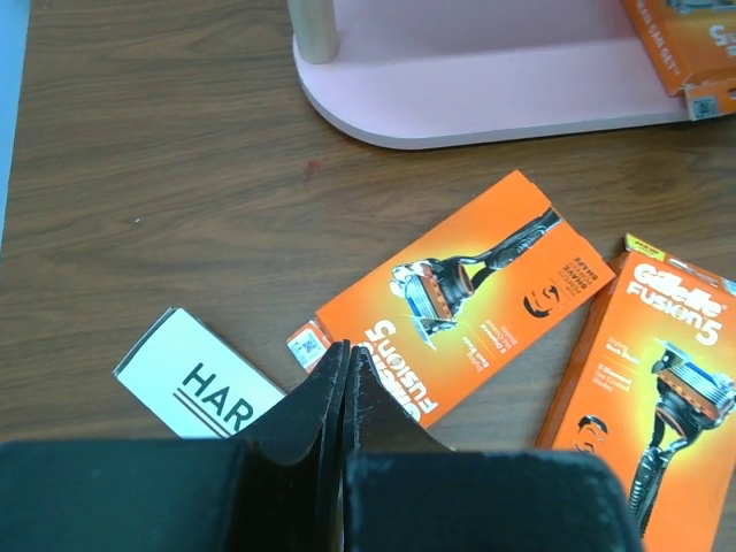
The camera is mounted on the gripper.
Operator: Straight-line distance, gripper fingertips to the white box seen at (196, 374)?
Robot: 156 mm
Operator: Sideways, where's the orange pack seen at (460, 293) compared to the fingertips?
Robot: right by 64 mm
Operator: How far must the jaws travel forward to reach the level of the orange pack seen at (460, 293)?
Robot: 106 mm
